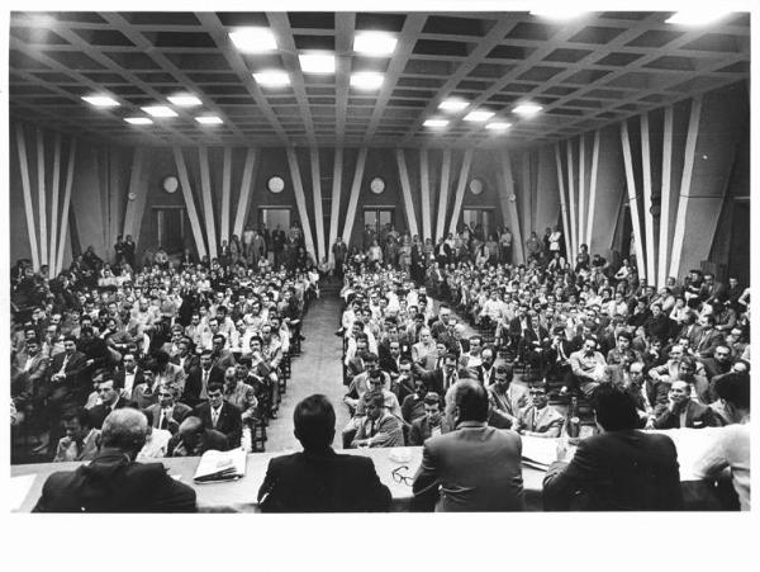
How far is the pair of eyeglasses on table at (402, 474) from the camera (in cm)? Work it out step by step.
Edges: (391, 475), (414, 475)
Real size ≈ 13.7 cm
Size in the image = 414 - 391 = 23 px
Focal length ≈ 600 px
Distance from the camera = focal length × real size / size in the image = 600 × 13.7 / 23 = 357.4 cm
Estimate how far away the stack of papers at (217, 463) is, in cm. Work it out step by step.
Edges: (196, 467), (246, 464)
Real size ≈ 29.7 cm
Size in the image = √((246 - 196)² + (467 - 464)²) = 50 px
Distance from the camera = focal length × real size / size in the image = 600 × 29.7 / 50 = 356.4 cm
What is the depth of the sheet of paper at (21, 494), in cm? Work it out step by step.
Edges: (18, 475), (18, 511)
Real size ≈ 21.0 cm
Size in the image = 511 - 475 = 36 px
Distance from the camera = focal length × real size / size in the image = 600 × 21.0 / 36 = 350.0 cm
